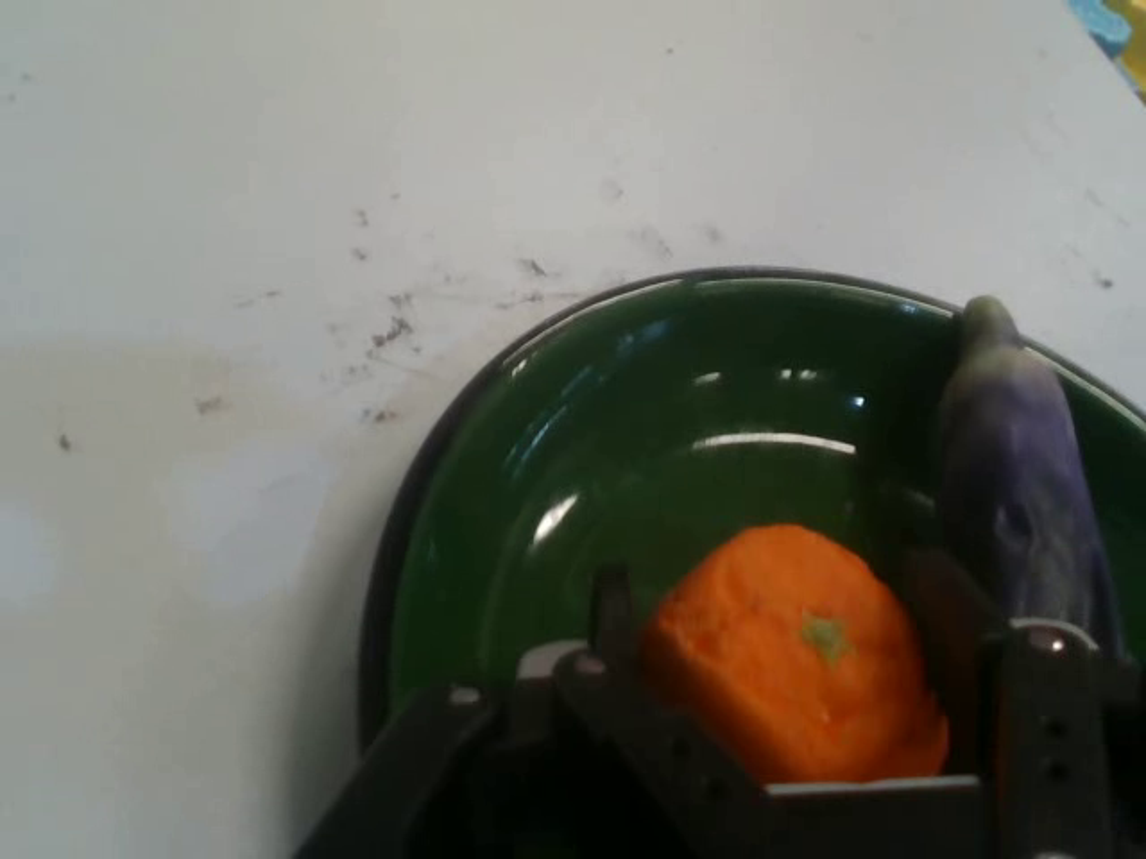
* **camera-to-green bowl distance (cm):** 26
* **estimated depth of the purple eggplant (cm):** 23
